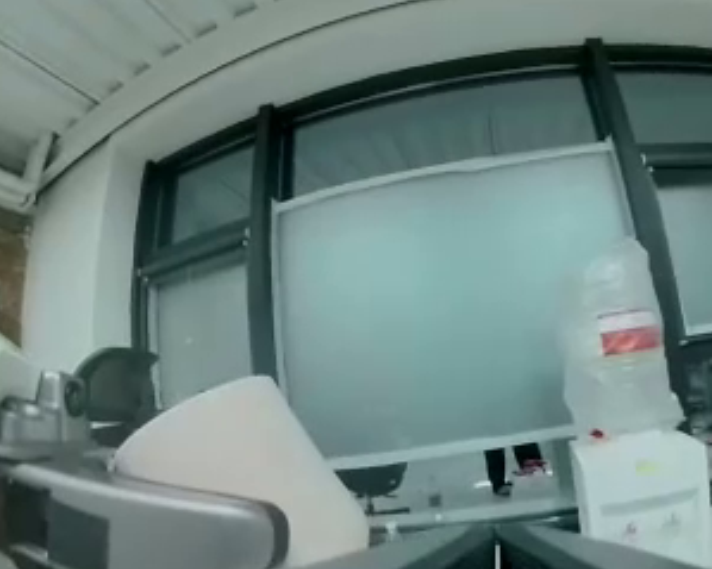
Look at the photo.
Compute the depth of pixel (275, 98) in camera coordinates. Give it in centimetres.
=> 193.6 cm
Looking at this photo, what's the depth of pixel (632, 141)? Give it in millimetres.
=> 1156 mm
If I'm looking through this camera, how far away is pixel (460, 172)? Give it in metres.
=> 1.516 m
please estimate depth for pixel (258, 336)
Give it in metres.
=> 1.652 m
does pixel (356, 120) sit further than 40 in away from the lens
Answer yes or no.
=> Yes
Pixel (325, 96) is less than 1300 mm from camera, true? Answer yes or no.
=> No
